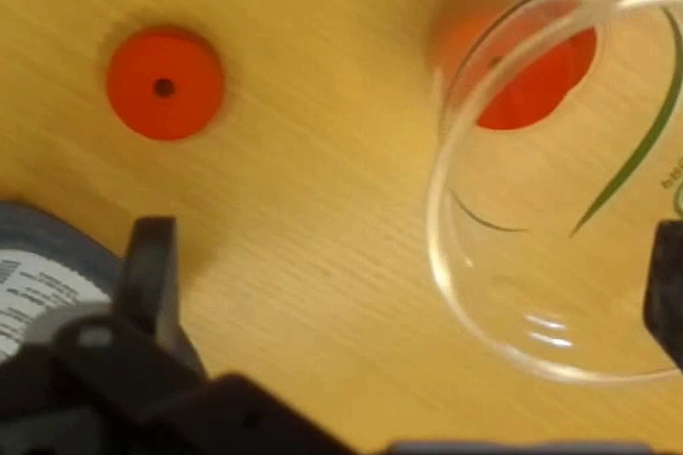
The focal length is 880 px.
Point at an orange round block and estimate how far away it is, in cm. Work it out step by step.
Pixel: (164, 65)
Edges: (107, 84), (223, 84)
Size in pixels = 223 - 107 = 116 px
Real size ≈ 3.6 cm
Distance = focal length * real size / size in pixels = 880 * 3.6 / 116 = 27.3 cm
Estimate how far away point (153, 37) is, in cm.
26.9
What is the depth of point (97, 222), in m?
0.307
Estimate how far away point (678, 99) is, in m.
0.291
